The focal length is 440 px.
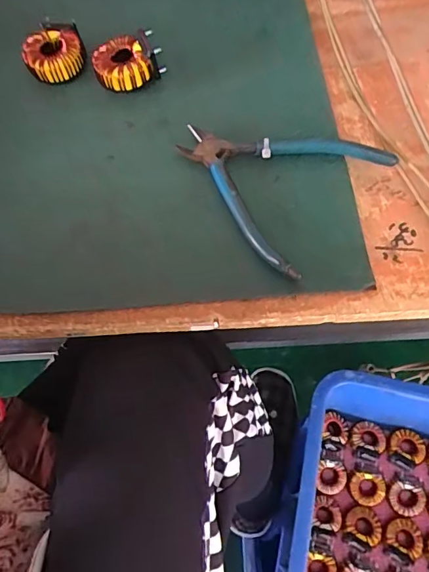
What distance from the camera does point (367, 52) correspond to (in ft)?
1.250

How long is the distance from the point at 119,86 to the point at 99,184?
0.089m

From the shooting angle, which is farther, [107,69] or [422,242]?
[107,69]

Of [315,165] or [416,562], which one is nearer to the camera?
[315,165]

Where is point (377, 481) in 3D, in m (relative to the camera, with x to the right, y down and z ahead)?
(0.218, 0.262, 0.593)

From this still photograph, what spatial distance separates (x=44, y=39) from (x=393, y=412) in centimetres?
57.3

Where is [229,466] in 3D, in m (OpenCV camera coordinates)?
(0.011, 0.135, 0.332)

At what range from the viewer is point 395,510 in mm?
589

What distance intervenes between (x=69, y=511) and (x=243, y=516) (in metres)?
0.356

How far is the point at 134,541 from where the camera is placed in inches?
11.40

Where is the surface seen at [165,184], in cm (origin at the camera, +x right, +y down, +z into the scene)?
(-3.7, -7.7, 33.5)

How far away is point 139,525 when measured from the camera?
29.3cm

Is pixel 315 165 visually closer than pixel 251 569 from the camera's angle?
Yes

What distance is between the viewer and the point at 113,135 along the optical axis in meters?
0.343

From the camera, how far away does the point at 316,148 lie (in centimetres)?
33.0

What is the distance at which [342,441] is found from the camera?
0.615 metres

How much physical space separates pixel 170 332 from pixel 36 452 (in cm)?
16.4

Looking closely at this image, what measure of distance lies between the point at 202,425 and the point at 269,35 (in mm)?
333

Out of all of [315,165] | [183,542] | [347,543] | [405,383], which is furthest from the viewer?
[347,543]

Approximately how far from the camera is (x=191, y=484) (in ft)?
0.993

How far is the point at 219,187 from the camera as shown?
31.5 cm

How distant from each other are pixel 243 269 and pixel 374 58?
0.227 m

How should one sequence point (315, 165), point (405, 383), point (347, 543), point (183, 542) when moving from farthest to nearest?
point (347, 543)
point (405, 383)
point (315, 165)
point (183, 542)
